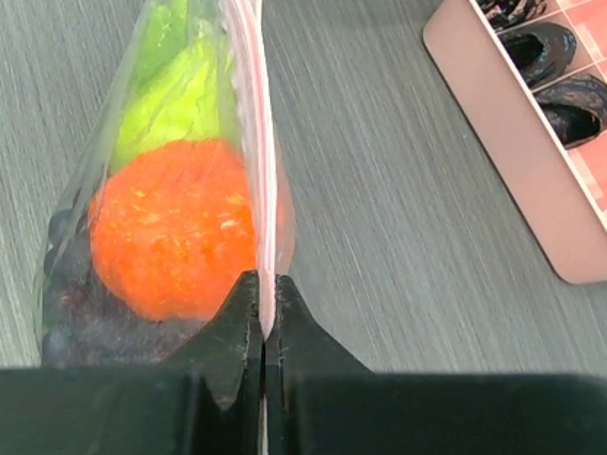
camera-to-orange fruit @ (169,220) distance - 20.7 cm.
the orange fruit @ (169,220) side relative to gripper (left/right) - Left.
